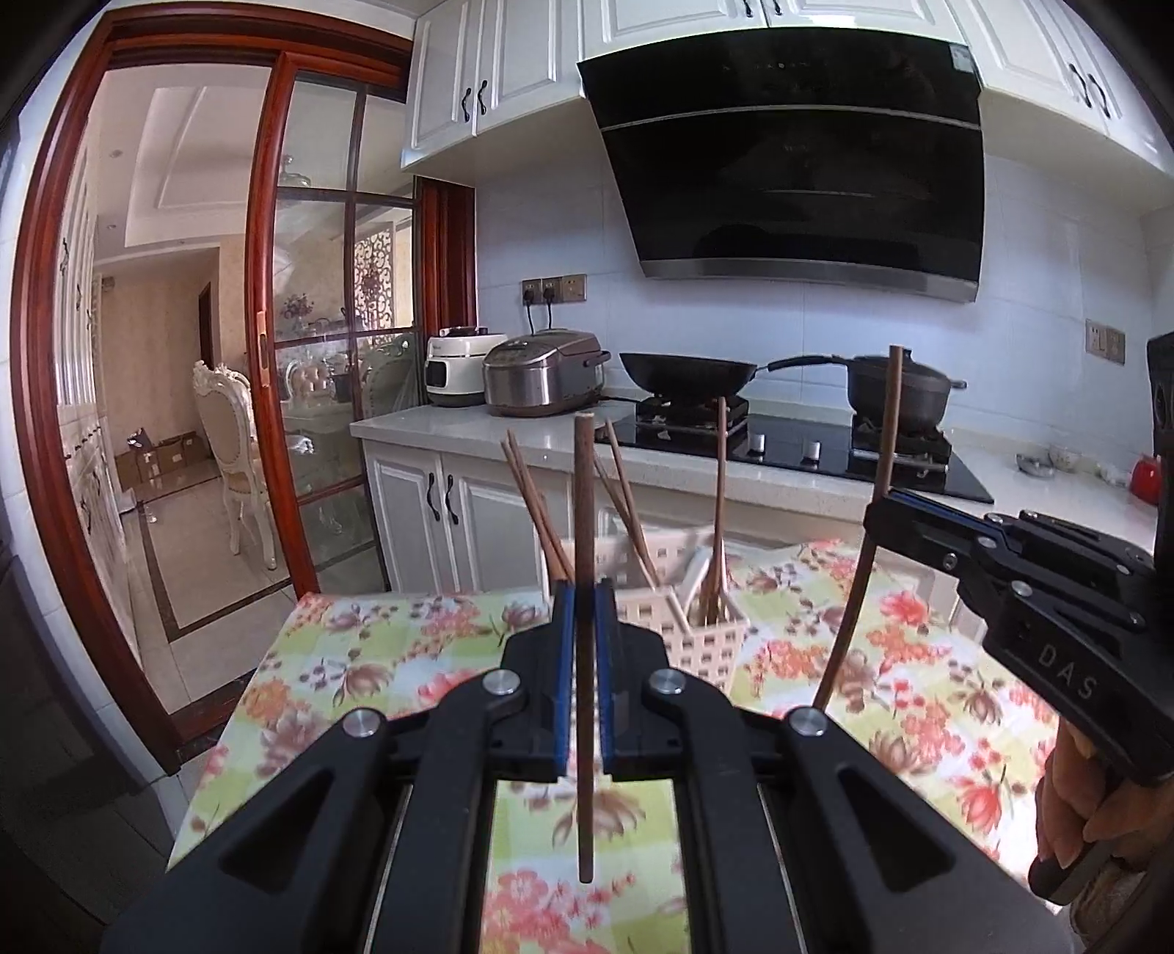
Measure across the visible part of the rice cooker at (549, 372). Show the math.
Real span: about 32.6 cm
Opposite edges: (484, 372), (603, 372)
Apparent span = 603 - 484 = 119 px
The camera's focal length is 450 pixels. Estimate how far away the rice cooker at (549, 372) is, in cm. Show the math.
Distance from the camera = focal length * real span / apparent span = 450 * 32.6 / 119 = 123.3 cm
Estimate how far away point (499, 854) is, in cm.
22.5
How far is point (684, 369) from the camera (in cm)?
86.2
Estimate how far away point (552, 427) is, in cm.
103.1
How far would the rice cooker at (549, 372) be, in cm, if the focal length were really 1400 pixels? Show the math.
Distance from the camera = focal length * real span / apparent span = 1400 * 32.6 / 119 = 383.5 cm
